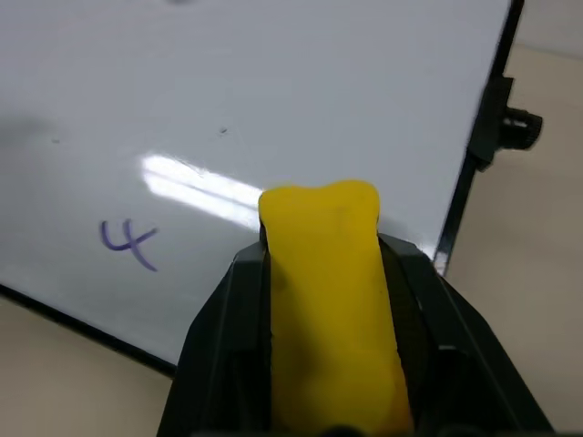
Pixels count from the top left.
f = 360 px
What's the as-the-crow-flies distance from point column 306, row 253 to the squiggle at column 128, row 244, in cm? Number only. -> 6.2
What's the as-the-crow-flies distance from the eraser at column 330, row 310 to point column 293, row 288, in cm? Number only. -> 1.1
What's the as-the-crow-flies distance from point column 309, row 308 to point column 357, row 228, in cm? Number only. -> 2.6
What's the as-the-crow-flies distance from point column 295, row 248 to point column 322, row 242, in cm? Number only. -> 0.7
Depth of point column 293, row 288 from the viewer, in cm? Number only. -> 9.0
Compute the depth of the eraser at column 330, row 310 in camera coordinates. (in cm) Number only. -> 8.7
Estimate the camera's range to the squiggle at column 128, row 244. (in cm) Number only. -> 11.9
